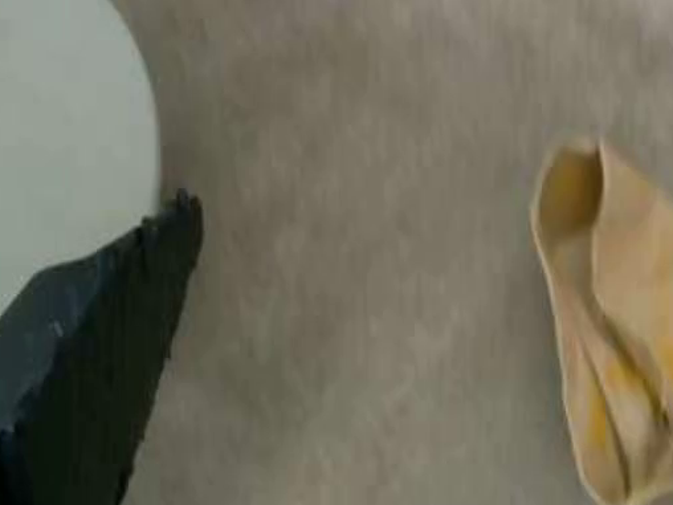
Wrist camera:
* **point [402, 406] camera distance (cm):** 45.0
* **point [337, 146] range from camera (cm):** 52.5
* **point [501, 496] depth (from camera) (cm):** 41.3
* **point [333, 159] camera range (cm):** 52.2
